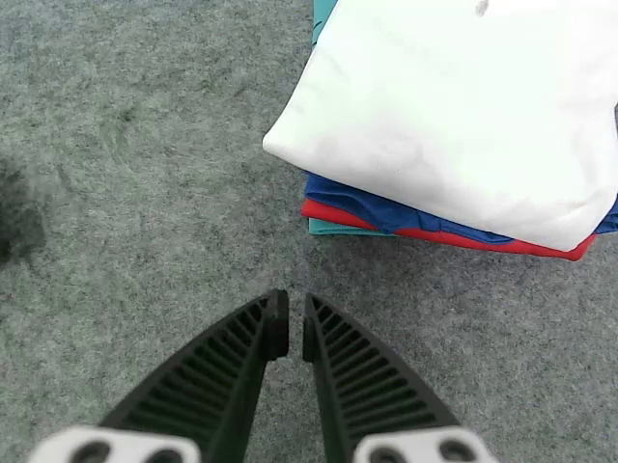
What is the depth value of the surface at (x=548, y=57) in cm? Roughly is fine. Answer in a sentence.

I'd estimate 19 centimeters.

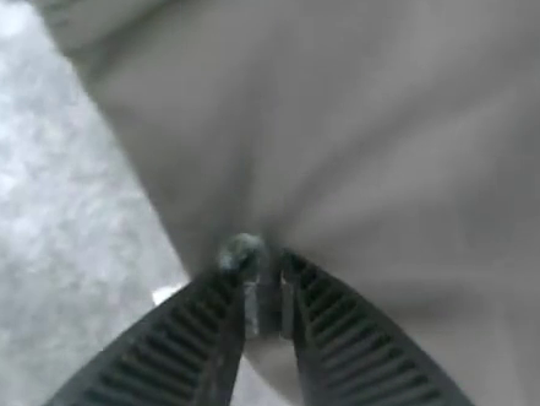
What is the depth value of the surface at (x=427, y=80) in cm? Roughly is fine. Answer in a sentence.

I'd estimate 11 centimeters.

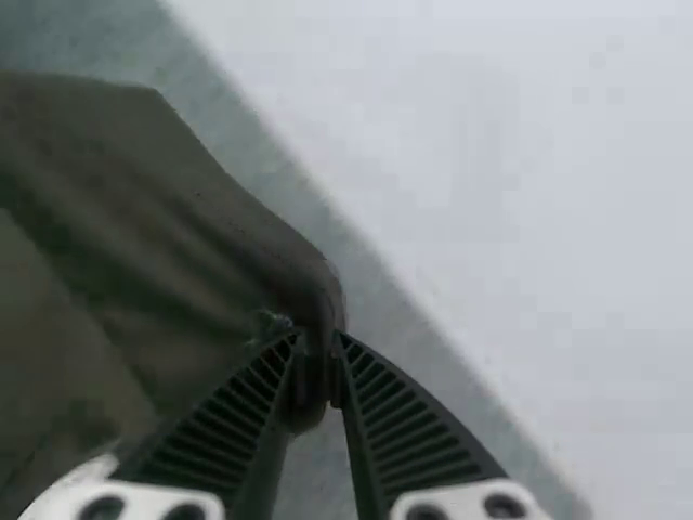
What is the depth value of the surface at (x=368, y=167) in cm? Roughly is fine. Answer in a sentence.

I'd estimate 34 centimeters.

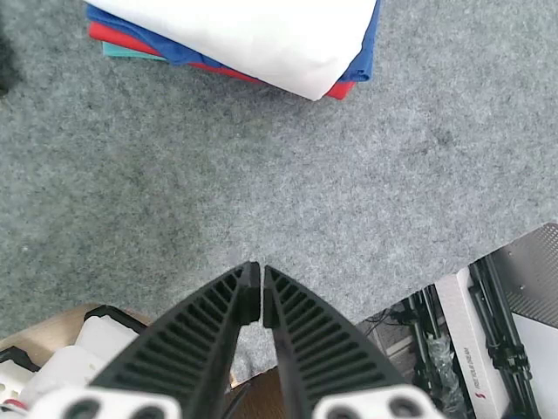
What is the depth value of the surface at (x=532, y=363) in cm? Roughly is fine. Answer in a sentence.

I'd estimate 109 centimeters.

